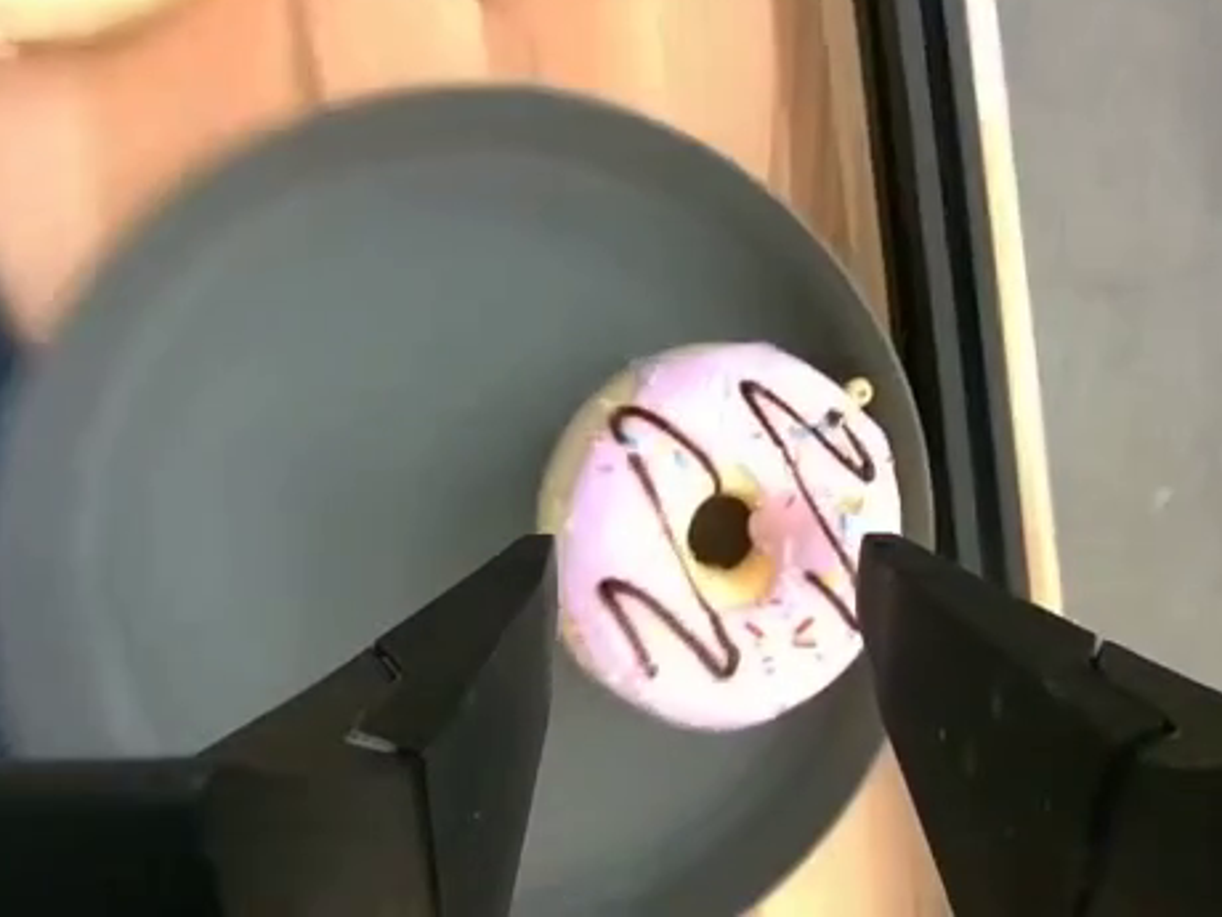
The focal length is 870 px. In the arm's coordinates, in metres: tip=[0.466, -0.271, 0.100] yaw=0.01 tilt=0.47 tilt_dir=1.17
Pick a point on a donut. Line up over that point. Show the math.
Donut: pixel (715, 501)
Spot straight below the gripper: (631, 549)
Offset right in the picture ≈ 0.021 m
Offset up in the picture ≈ 0.010 m
Picture right, in the arm's axes = (cos(yaw), sin(yaw)) = (cos(0.01), sin(0.01)) = (1.000, 0.010)
Picture up, in the arm's axes = (-sin(yaw), cos(yaw)) = (-0.010, 1.000)
Move = offset right × picture right + offset up × picture up = 0.021 × (1.000, 0.010) + 0.010 × (-0.010, 1.000) = (0.021, 0.010) m
Goal = tip + move = (0.466, -0.271) + (0.021, 0.010) = (0.487, -0.261) m
Distance to move = √(0.021² + 0.010²) = 0.023 m
Lined up before the move (within 0.02 m)? 0.023 ≥ 0.02, so no
